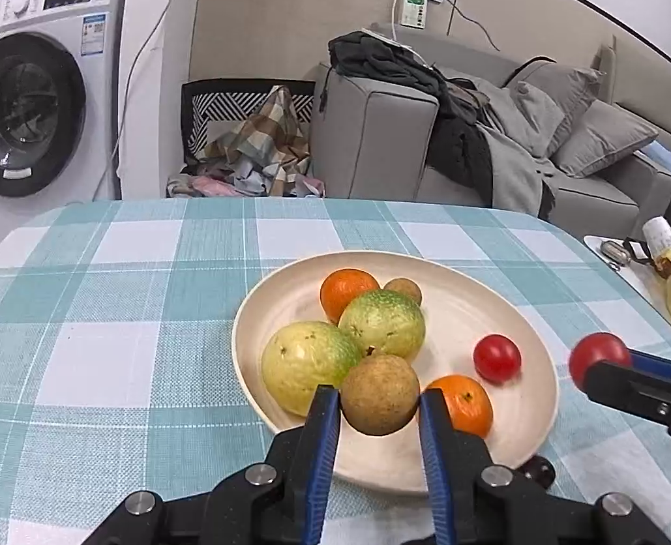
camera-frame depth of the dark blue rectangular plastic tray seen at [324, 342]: not in the image
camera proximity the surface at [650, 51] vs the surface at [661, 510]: the surface at [661, 510]
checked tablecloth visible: yes
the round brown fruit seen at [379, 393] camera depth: 111 millimeters
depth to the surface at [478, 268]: 368 millimeters
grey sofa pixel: [598, 200]
